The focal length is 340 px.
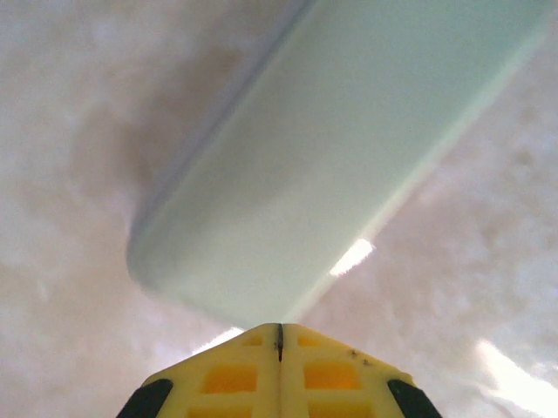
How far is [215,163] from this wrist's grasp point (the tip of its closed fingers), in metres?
0.09

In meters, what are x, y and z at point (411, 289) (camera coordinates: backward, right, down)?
(-0.201, 0.077, 0.048)

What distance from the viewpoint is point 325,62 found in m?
0.15

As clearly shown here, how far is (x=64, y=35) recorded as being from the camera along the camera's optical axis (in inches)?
4.96

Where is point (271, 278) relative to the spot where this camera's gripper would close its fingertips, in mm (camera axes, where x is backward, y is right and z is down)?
(-80, -6, 0)

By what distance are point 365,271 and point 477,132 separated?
0.09m

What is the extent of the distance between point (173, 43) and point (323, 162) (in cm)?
8.0

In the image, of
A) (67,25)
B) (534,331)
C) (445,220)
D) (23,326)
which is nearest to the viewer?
(67,25)

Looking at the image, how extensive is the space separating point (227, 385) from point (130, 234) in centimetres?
10.2

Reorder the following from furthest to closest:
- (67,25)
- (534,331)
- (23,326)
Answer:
(534,331), (23,326), (67,25)

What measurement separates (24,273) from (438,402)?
26.7cm

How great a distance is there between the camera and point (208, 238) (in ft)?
0.52

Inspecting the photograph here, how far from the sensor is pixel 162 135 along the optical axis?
0.471 feet

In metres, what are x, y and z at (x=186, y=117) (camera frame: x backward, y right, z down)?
(-0.144, -0.040, -0.038)

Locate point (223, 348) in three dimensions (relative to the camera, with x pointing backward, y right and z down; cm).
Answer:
(-7.6, -1.3, 3.1)

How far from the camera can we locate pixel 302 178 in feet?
0.52

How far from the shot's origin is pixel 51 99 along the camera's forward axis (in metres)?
0.13

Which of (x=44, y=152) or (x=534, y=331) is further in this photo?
(x=534, y=331)

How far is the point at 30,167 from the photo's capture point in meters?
0.14

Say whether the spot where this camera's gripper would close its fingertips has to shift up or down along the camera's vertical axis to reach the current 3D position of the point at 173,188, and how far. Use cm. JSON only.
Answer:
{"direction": "up", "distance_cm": 4.5}

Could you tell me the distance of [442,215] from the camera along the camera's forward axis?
18.9cm

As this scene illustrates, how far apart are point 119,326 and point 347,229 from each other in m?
0.12

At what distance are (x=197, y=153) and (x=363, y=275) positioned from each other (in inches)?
4.34

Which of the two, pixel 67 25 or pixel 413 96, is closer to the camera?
pixel 67 25

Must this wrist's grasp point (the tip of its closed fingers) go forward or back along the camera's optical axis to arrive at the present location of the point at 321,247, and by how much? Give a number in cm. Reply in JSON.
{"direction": "forward", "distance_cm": 8.3}

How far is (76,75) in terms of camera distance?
0.13 metres
